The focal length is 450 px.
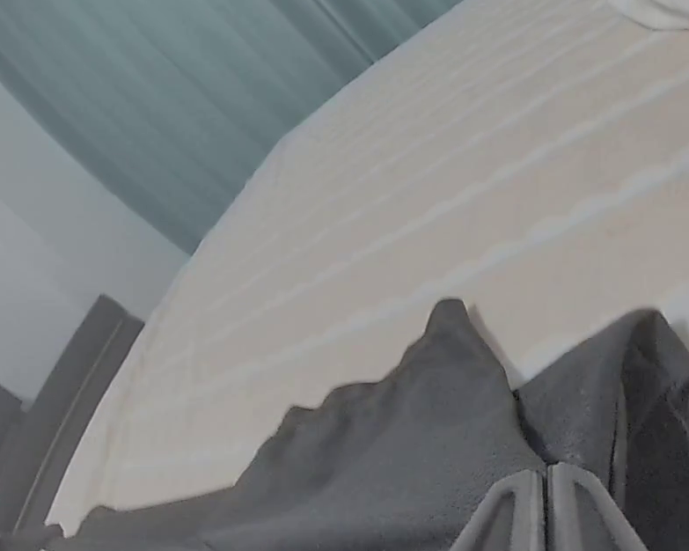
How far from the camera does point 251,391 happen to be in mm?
387

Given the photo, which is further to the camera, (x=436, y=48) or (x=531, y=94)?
(x=436, y=48)

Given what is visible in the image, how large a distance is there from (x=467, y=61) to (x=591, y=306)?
0.48m

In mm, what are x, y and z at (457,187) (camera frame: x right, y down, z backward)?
(79, -63, -323)

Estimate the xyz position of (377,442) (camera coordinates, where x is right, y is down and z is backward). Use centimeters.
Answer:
(1.2, 7.5, -20.6)

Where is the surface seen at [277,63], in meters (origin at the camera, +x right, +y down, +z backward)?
(-0.291, -0.778, -1.700)

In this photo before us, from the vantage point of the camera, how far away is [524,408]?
0.14m

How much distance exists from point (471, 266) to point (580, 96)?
150 mm

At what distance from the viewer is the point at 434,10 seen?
1351mm

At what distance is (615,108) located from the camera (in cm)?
23.0

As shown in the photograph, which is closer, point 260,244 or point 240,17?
point 260,244

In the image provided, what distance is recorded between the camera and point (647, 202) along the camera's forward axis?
169mm

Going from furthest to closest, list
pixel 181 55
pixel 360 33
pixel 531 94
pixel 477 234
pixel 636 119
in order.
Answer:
pixel 181 55
pixel 360 33
pixel 531 94
pixel 477 234
pixel 636 119

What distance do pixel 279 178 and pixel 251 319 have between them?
547 millimetres

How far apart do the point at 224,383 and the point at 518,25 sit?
527 millimetres

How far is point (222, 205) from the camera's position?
2.39m

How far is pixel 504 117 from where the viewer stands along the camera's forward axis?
34.3cm

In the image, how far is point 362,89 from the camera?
1.05 m

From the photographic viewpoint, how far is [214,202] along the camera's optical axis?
2390 millimetres

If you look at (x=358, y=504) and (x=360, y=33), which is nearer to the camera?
(x=358, y=504)

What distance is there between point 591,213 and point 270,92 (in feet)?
5.92

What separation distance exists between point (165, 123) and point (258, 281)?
180.2cm

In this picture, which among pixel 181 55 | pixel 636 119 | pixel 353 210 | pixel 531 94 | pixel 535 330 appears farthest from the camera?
pixel 181 55
